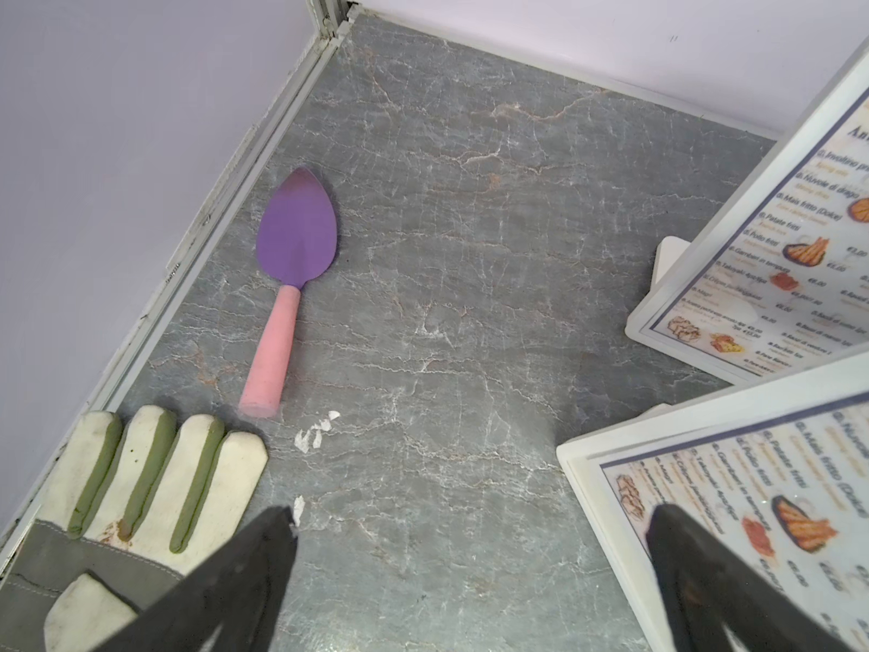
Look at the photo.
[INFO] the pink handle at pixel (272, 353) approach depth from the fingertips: 0.18 meters
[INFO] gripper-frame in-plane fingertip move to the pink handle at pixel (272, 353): Left by 0.15 meters; down by 0.06 meters
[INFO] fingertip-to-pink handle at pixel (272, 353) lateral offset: Left by 0.15 meters
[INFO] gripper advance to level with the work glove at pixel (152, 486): 0.13 meters
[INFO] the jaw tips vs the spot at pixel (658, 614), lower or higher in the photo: Higher
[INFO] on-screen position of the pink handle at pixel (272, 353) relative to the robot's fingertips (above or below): Above
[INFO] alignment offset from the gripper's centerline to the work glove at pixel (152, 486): Left by 0.23 meters; down by 0.13 meters
